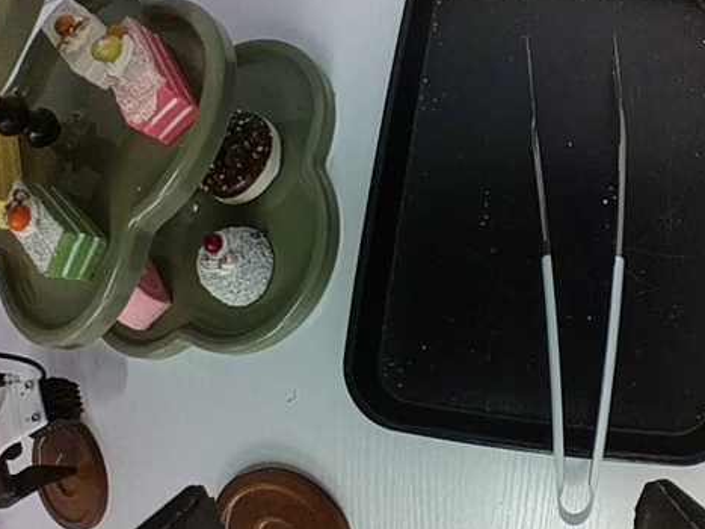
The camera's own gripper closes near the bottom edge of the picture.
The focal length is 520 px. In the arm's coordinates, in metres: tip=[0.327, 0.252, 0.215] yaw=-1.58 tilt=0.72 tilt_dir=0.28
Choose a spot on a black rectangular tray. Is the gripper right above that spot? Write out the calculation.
Black rectangular tray: at (397, 286)
Going straight down, the gripper lands at: (517, 420)
Offset right in the image ≈ -0.074 m
Offset up in the image ≈ 0.085 m
Image right, in the arm's axes = (cos(yaw), sin(yaw)) = (cos(-1.58), sin(-1.58)) = (-0.009, -1.000)
Image up, in the arm's axes = (-sin(yaw), cos(yaw)) = (1.000, -0.009)
Move = offset right × image right + offset up × image up = -0.074 × (-0.009, -1.000) + 0.085 × (1.000, -0.009) = (0.086, 0.073) m
Goal = tip + move = (0.327, 0.252) + (0.086, 0.073) = (0.413, 0.325) m
Length of the move = √(0.086² + 0.073²) = 0.113 m
Lined up (within 0.02 m)? 0.113 ≥ 0.02, so no
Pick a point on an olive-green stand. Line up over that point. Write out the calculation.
Olive-green stand: at (299, 180)
Going straight down, the gripper lands at: (517, 420)
Offset right in the image ≈ -0.145 m
Offset up in the image ≈ 0.164 m
Image right, in the arm's axes = (cos(yaw), sin(yaw)) = (cos(-1.58), sin(-1.58)) = (-0.009, -1.000)
Image up, in the arm's axes = (-sin(yaw), cos(yaw)) = (1.000, -0.009)
Move = offset right × image right + offset up × image up = -0.145 × (-0.009, -1.000) + 0.164 × (1.000, -0.009) = (0.165, 0.144) m
Goal = tip + move = (0.327, 0.252) + (0.165, 0.144) = (0.492, 0.396) m
Length of the move = √(0.165² + 0.144²) = 0.219 m
Lined up to begin with (within 0.02 m)? 0.219 ≥ 0.02, so no
